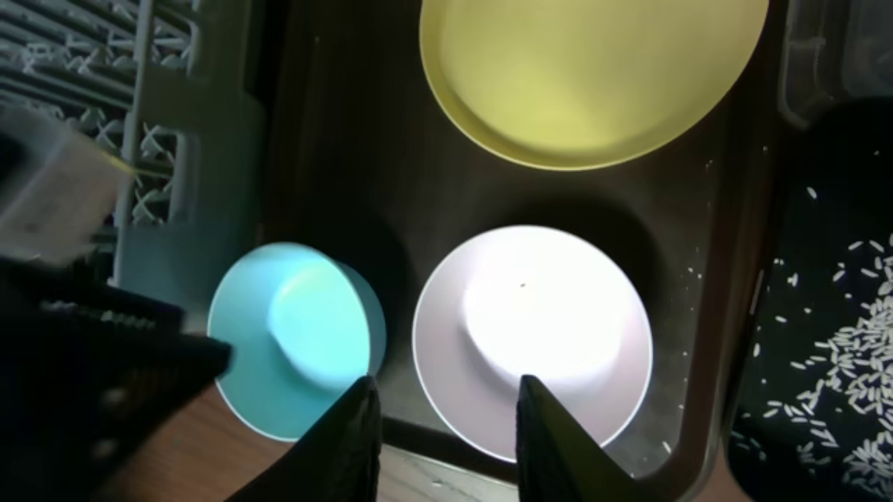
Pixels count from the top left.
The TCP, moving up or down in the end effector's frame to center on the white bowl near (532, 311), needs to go 75 millimetres down.
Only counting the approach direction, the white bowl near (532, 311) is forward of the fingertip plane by 158 millimetres.
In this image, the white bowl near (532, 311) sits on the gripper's right.
